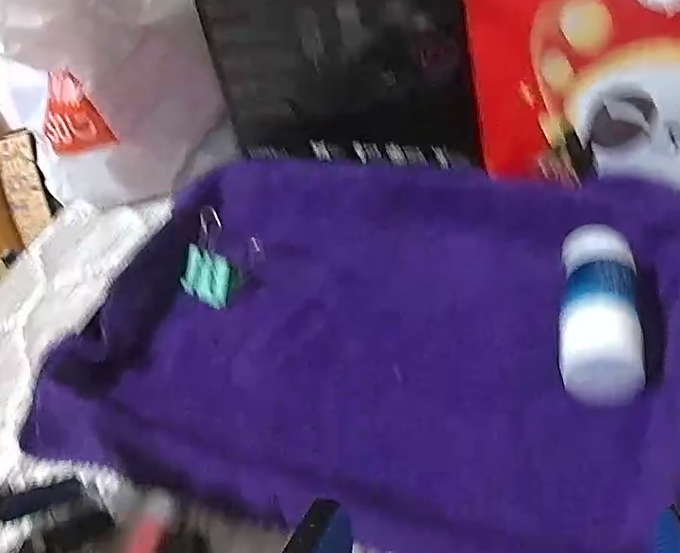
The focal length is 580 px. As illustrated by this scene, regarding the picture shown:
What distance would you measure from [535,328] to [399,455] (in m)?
0.093

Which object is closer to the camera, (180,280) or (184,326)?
(184,326)

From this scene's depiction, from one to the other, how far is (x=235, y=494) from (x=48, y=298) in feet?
1.034

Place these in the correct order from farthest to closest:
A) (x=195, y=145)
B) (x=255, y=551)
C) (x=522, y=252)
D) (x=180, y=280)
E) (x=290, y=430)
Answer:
(x=195, y=145) > (x=180, y=280) > (x=522, y=252) > (x=290, y=430) > (x=255, y=551)

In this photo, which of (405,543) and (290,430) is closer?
(405,543)

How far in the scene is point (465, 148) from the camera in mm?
371

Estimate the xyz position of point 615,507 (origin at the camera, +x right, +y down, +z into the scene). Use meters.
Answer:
(0.105, 0.090, 0.194)

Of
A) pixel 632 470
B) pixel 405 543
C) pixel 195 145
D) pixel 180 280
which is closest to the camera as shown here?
pixel 405 543

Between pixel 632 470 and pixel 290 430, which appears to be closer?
pixel 632 470

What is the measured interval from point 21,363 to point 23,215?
0.586 metres

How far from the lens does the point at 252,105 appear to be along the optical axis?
0.435 meters

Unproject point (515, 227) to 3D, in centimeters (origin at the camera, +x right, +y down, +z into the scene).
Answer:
(9.7, -2.8, 31.4)

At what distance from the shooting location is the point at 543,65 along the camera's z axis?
285 millimetres

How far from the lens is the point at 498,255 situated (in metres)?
0.315

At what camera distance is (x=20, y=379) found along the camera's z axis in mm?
385

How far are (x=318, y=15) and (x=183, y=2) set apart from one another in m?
0.130

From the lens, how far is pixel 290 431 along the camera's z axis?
27.1 cm

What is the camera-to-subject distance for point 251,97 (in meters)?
0.431

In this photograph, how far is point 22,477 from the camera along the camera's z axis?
1.038 feet

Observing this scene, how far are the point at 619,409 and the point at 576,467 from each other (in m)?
0.035

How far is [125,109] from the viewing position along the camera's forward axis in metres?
0.415

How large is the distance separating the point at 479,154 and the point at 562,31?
0.374 ft

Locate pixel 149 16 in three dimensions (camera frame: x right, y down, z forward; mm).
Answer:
(-155, -196, 394)
